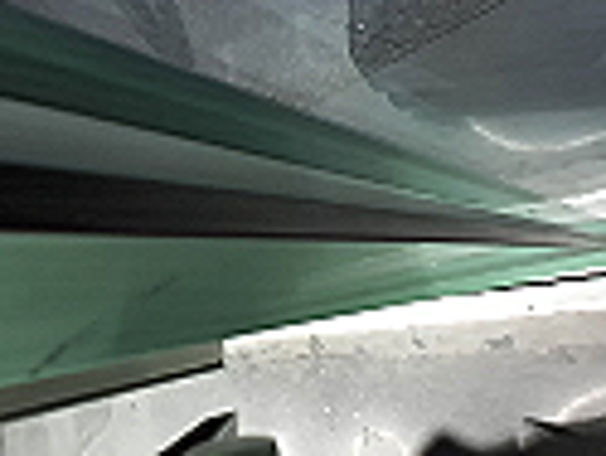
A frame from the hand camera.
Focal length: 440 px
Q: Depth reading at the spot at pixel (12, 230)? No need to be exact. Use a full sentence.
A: The spot at pixel (12, 230) appears at a camera distance of 0.11 metres.
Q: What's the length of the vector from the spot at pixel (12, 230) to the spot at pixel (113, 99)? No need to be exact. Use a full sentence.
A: A straight line from the spot at pixel (12, 230) to the spot at pixel (113, 99) would be 0.05 metres long.
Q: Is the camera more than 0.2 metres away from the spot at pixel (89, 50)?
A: nope
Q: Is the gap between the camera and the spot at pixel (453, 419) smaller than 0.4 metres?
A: nope
